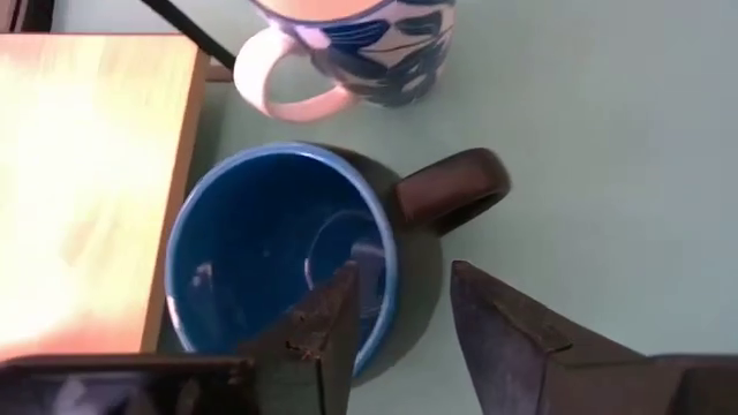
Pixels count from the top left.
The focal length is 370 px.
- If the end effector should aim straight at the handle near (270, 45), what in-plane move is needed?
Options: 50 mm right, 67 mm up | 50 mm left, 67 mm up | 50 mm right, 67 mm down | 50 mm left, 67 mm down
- 50 mm left, 67 mm up
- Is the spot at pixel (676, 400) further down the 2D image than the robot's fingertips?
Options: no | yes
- yes
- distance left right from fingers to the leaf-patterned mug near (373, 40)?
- 10 mm left
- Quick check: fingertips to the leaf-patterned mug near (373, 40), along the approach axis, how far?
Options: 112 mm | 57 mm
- 57 mm
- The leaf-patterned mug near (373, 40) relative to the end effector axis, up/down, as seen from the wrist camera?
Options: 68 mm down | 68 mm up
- 68 mm up
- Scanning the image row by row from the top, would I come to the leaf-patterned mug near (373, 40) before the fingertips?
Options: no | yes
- yes
